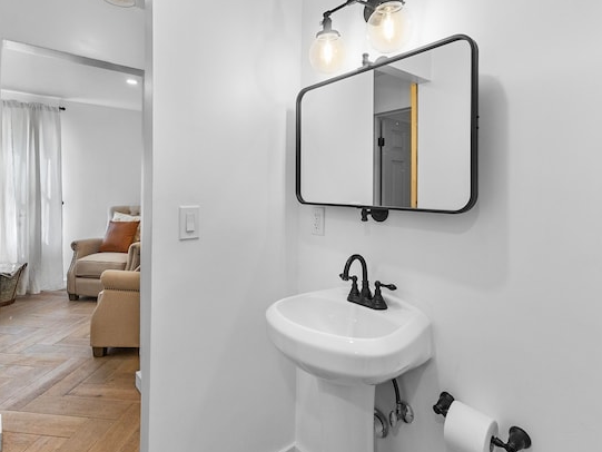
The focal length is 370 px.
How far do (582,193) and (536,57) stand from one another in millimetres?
363

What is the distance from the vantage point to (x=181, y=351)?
4.43 feet

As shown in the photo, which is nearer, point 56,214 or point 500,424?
point 500,424

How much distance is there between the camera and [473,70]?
3.40 feet

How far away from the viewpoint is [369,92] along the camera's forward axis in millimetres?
1334

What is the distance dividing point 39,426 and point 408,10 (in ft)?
8.73

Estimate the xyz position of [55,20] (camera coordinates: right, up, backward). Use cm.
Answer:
(-134, 112, -196)

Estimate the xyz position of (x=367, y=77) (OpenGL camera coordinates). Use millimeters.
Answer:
(235, 528, -1331)

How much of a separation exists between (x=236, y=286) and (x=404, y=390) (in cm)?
73

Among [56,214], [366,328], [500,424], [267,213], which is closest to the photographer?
[500,424]

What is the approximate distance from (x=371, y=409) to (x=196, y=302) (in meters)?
0.71

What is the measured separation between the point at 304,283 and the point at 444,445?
31.1 inches

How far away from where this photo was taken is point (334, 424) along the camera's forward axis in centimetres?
125

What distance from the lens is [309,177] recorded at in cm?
157

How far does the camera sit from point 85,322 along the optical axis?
3.62 metres

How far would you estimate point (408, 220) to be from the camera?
1.29 m

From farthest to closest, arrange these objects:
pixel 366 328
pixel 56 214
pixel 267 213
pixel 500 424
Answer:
1. pixel 56 214
2. pixel 267 213
3. pixel 366 328
4. pixel 500 424

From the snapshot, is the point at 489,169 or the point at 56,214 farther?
the point at 56,214

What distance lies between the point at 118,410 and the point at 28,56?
3.11 m

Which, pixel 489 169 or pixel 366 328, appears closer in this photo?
pixel 489 169

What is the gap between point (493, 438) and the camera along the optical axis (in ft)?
3.33

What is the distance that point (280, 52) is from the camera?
1.61m

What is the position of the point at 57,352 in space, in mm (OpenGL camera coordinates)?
(-1971, -1021, -2918)
